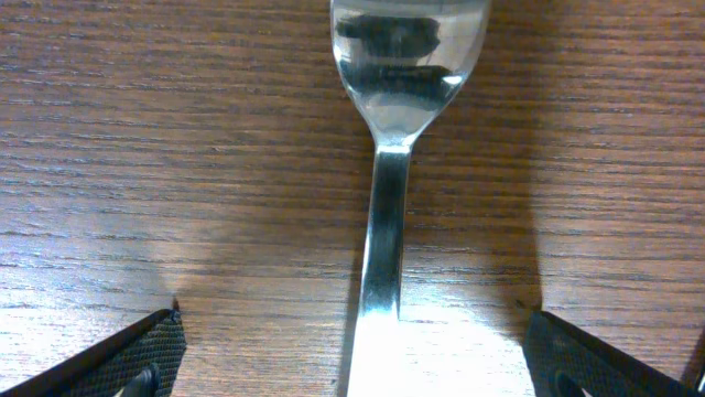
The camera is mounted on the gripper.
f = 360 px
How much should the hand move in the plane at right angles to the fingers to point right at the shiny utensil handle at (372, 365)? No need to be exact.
7 mm to the right and 14 mm down.
